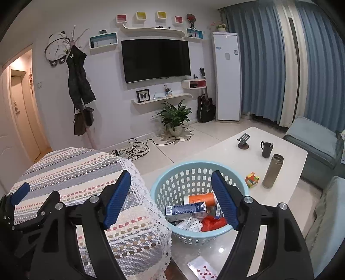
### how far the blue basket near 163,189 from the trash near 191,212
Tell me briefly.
That's roughly 0.12 meters.

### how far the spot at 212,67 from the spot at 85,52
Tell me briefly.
That's roughly 2.27 meters.

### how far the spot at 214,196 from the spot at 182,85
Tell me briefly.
That's roughly 2.06 meters.

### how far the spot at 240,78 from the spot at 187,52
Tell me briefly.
That's roughly 1.03 meters.

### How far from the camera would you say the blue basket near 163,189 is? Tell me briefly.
It's 0.40 meters away.

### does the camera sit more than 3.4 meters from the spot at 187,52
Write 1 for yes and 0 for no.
0

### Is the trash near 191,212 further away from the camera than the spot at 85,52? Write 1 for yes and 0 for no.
0

